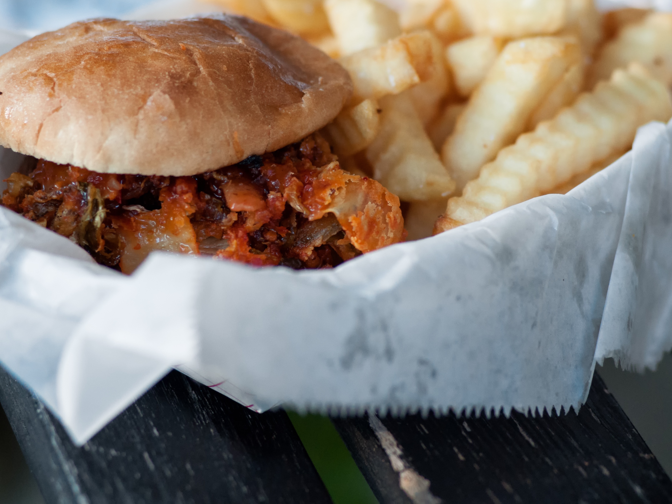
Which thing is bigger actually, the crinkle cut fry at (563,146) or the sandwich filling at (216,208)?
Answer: The sandwich filling
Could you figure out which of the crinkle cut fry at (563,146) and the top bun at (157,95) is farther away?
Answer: The crinkle cut fry
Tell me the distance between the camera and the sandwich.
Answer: 20.3 centimeters
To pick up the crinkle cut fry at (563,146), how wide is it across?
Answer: 1.8 centimeters
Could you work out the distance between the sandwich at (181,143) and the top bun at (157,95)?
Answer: 1.3 centimeters
